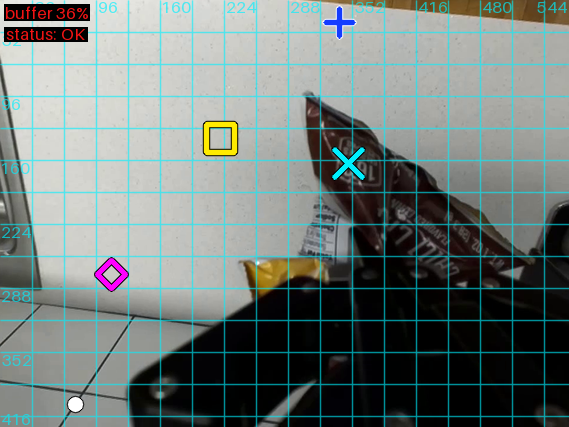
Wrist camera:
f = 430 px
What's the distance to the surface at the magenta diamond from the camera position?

About 88.3 centimeters from the camera.

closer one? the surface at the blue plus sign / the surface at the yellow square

It looks like the surface at the blue plus sign is nearer.

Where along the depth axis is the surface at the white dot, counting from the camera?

I'd estimate 72.0 centimeters.

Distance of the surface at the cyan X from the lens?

Its depth is about 15.4 centimeters.

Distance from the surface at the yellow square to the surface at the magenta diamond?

Best guess: 37.8 centimeters.

